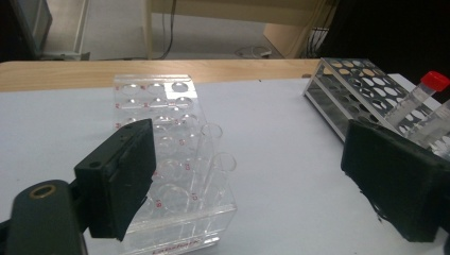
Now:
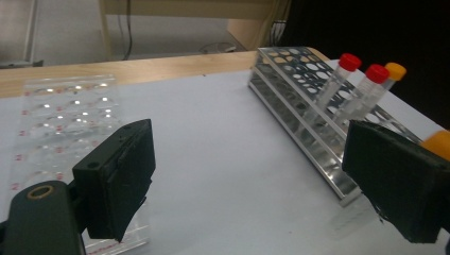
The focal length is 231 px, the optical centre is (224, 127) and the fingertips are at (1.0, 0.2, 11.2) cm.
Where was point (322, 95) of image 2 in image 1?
[393, 112]
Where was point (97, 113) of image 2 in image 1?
[177, 112]
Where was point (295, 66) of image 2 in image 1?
[361, 79]
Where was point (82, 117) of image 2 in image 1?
[164, 115]
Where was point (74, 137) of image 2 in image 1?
[161, 134]
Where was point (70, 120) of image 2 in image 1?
[154, 117]
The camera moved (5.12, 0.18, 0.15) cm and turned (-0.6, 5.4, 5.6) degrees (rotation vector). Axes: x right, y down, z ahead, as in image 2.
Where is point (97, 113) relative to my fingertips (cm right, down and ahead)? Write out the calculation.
Same point in image 1: (177, 112)
Lens distortion: small
Corrected for the turn = (177, 112) rotated by (0.6, -5.4, -5.6) degrees = (152, 115)
Parallax in x = 152 - 97 = 55 px
Pixels from centre = 152 - 224 = -72 px
Depth = (focal length · move right - pixels from centre · move ahead) / parallax = (231 · 5.12 - (-72) · 0.15) / 55 = (1182.72 - (-10.8)) / 55 = 1193.52 / 55 = 21.7 cm
Right of the camera ≈ -12.1 cm
Down from the camera ≈ -1.4 cm
From the fingertips = (right, down, depth) - fingertips = (-12.1, -1.4, 21.7) - (1.0, 0.2, 11.2) = (-13.1, -1.6, 10.5) cm
Between the fingers? no
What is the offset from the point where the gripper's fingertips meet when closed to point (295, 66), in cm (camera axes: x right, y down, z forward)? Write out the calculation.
Same point in image 1: (361, 79)
Lens distortion: small
Corrected for the turn = (361, 79) rotated by (0.6, -5.4, -5.6) degrees = (328, 67)
Parallax in x = 328 - 295 = 33 px
Pixels from centre = 328 - 224 = 104 px
Depth = (focal length · move right - pixels from centre · move ahead) / parallax = (231 · 5.12 - 104 · 0.15) / 33 = (1182.72 - 15.6) / 33 = 1167.12 / 33 = 35.4 cm
Right of the camera = (x - centre x) · depth / focal length = (295 - 224) · 35.4 / 231 = 10.9 cm
Down from the camera = (y - centre y) · depth / focal length = (66 - 127) · 35.4 / 231 = -9.3 cm
From the fingertips = (right, down, depth) - fingertips = (10.9, -9.3, 35.4) - (1.0, 0.2, 11.2) = (9.9, -9.5, 24.2) cm
Between the fingers? no
